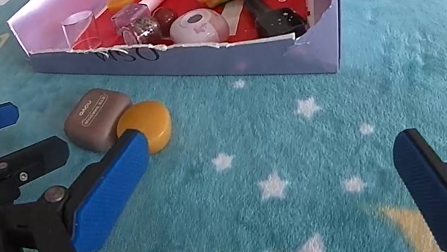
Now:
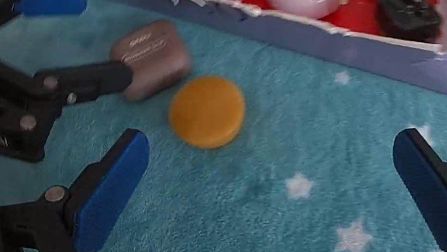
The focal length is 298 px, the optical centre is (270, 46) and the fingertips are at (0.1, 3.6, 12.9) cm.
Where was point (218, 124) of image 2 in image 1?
[153, 130]
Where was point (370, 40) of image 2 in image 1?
[245, 45]
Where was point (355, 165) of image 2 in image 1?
[261, 137]
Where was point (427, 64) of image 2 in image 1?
[293, 51]
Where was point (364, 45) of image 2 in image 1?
[246, 53]
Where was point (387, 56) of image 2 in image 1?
[265, 56]
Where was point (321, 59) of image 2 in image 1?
[221, 75]
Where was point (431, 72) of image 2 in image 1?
[302, 57]
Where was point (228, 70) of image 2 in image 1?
[155, 98]
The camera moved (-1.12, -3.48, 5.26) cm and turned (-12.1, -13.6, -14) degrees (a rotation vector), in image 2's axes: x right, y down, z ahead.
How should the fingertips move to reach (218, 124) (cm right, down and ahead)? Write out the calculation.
Same point in image 1: (153, 130)
Lens distortion: significant, but it mostly cancels in the depth
Without the rotation = (153, 130) rotated by (12.1, 13.6, 14) degrees = (223, 43)
Disparity in y = 43 - 124 = -81 px
Pixels from centre = 43 - 46 = -3 px
Depth = (focal length · move down - pixels from centre · move ahead) / disparity = (298 · (-3.48) - (-3) · 5.26) / (-81) = (-1037.04 - (-15.78)) / (-81) = -1021.26 / (-81) = 12.6 cm
Right of the camera = (x - centre x) · depth / focal length = (218 - 270) · 12.6 / 298 = -2.2 cm
Down from the camera = (y - centre y) · depth / focal length = (124 - 46) · 12.6 / 298 = 3.3 cm
From the fingertips = (right, down, depth) - fingertips = (-2.2, 3.3, 12.6) - (0.1, 3.6, 12.9) = (-2.3, -0.3, -0.3) cm
Would the fingertips close on that exact spot? maybe
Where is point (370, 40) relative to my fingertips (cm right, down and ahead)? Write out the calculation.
Same point in image 1: (245, 45)
Lens distortion: small
Without the rotation = (245, 45) rotated by (12.1, 13.6, 14) degrees = (325, -16)
Disparity in y = -16 - 40 = -56 px
Pixels from centre = -16 - 46 = -62 px
Depth = (focal length · move down - pixels from centre · move ahead) / disparity = (298 · (-3.48) - (-62) · 5.26) / (-56) = (-1037.04 - (-326.12)) / (-56) = -710.92 / (-56) = 12.7 cm
Right of the camera ≈ 4.5 cm
Down from the camera ≈ -0.3 cm
From the fingertips = (right, down, depth) - fingertips = (4.5, -0.3, 12.7) - (0.1, 3.6, 12.9) = (4.4, -3.9, -0.2) cm
Would the fingertips close on that exact spot? no
